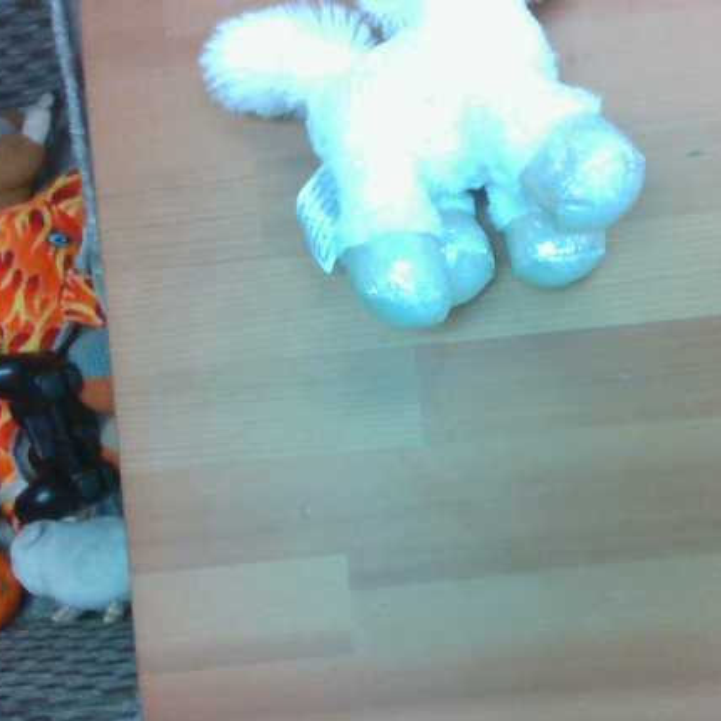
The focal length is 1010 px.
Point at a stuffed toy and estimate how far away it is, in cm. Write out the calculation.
Pixel: (438, 108)
Endpoints: (301, 215), (552, 53)
Span in pixels = √((552 − 301)² + (215 − 53)²) = 299 px
Physical span ≈ 11.5 cm
Distance = focal length × physical span ÷ span in pixels = 1010 × 11.5 ÷ 299 = 38.8 cm
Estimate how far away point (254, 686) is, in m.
0.43
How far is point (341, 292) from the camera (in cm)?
43.2
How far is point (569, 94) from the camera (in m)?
0.36
